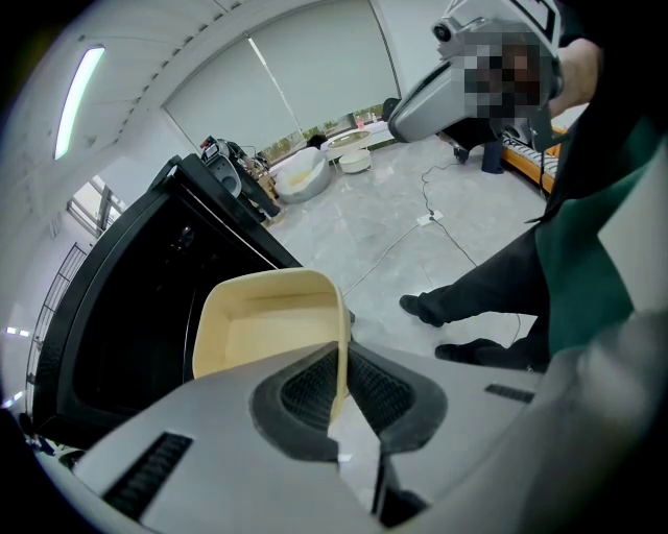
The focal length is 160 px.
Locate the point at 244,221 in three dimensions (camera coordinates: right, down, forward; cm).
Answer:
(-19.8, -9.8, 30.8)

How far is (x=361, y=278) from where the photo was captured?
1150mm

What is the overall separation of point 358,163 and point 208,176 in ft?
6.910

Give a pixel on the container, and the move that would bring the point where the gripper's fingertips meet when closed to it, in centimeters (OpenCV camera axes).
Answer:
(266, 324), offset (-8.0, 0.7, 4.1)

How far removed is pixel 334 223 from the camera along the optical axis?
1587 mm

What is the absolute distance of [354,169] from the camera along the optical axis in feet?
6.372

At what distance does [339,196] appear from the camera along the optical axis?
182.6 cm

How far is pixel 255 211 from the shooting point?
1912 mm

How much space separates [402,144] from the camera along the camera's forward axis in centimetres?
213.5

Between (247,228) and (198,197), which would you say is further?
(247,228)

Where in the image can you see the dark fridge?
[126,304]

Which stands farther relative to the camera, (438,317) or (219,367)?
(438,317)

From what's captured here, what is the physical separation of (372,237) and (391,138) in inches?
86.64

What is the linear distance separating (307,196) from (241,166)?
0.900 meters

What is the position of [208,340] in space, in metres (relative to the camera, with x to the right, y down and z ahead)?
(-0.142, 0.083, 0.138)

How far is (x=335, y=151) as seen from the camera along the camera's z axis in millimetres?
1940

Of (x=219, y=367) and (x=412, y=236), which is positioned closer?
(x=219, y=367)

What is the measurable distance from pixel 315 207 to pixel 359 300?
1343mm

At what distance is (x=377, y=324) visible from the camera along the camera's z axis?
945mm
